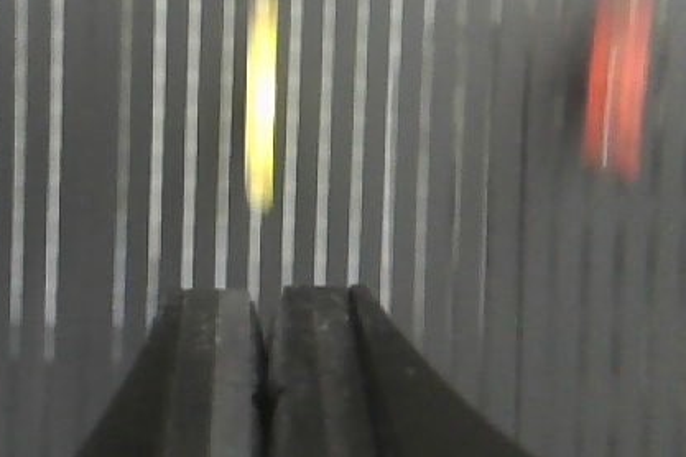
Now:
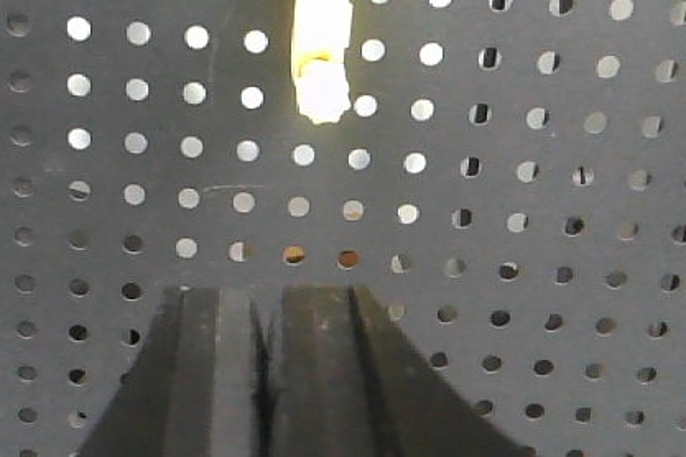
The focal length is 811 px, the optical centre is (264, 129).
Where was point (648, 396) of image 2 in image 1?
[488, 351]
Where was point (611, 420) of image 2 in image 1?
[467, 370]
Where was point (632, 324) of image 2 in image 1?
[467, 298]
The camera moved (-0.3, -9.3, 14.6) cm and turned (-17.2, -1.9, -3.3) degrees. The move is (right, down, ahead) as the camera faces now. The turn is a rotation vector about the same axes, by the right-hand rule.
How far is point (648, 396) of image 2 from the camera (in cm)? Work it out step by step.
Same point in image 1: (488, 351)
Lens distortion: small
Corrected for the turn = (488, 351) rotated by (17.2, 1.9, 3.3) degrees = (502, 116)
Parallax in y = 116 - 396 = -280 px
Pixels from centre = 116 - 129 = -13 px
Depth = (focal length × move down - pixels from centre × move ahead) / parallax = (811 × (-9.3) - (-13) × 14.6) / (-280) = (-7542.3 - (-189.8)) / (-280) = -7352.5 / (-280) = 26.3 cm
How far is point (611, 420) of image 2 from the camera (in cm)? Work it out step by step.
Same point in image 1: (467, 370)
Lens distortion: small
Corrected for the turn = (467, 370) rotated by (17.2, 1.9, 3.3) degrees = (480, 132)
Parallax in y = 132 - 420 = -288 px
Pixels from centre = 132 - 129 = 3 px
Depth = (focal length × move down - pixels from centre × move ahead) / parallax = (811 × (-9.3) - 3 × 14.6) / (-288) = (-7542.3 - 43.8) / (-288) = -7586.1 / (-288) = 26.3 cm
